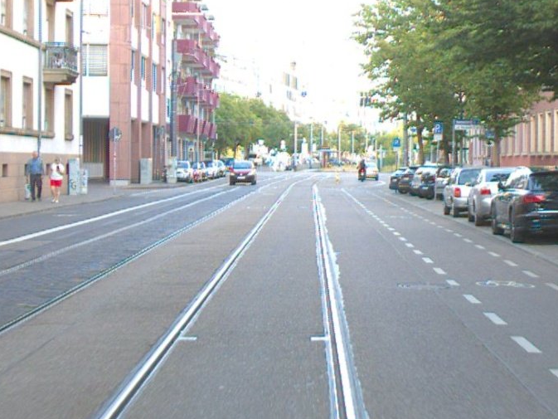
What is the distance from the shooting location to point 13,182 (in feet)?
154

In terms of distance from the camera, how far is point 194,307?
14.6 m

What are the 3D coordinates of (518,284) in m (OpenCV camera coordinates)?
(3.22, 0.96, 17.92)

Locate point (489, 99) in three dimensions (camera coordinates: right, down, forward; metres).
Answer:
(6.93, -3.45, 43.63)

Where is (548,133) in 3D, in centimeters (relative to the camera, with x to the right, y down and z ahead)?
(1244, -333, 6114)

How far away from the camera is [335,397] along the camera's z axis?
28.6 ft

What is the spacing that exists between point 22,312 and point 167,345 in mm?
3195

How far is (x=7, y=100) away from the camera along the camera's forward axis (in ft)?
152

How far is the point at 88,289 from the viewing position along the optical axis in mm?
16276

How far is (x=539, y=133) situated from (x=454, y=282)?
154 feet

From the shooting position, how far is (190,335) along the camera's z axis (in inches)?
476

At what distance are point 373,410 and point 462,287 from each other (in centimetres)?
904

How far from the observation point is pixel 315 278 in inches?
693

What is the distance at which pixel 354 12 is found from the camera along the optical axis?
211 ft

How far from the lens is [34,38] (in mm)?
50138

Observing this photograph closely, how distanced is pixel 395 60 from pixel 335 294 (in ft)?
130
